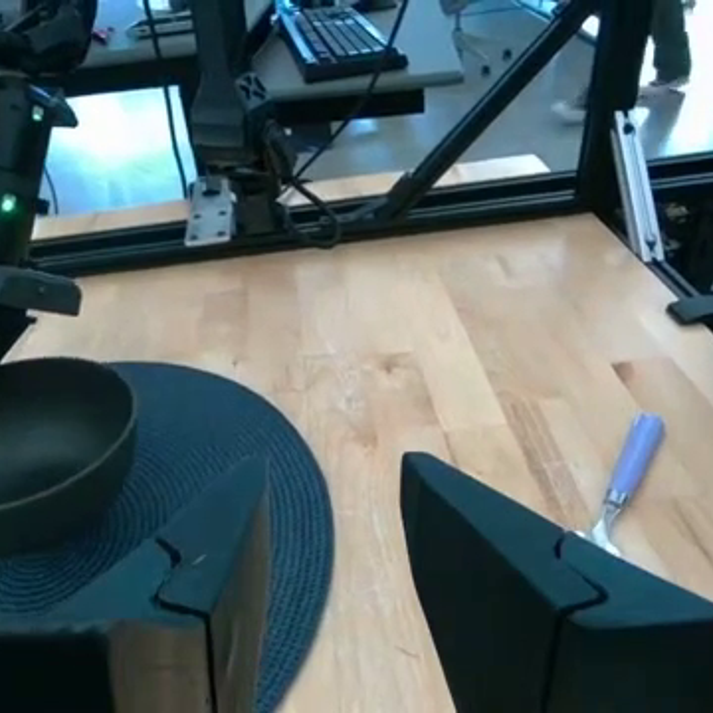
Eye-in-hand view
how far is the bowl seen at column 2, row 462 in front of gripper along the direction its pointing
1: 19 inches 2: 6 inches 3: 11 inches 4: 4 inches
3
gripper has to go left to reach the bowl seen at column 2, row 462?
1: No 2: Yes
2
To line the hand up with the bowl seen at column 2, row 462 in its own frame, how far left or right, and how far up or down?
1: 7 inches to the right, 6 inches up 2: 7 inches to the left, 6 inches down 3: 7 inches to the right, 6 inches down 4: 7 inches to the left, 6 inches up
2
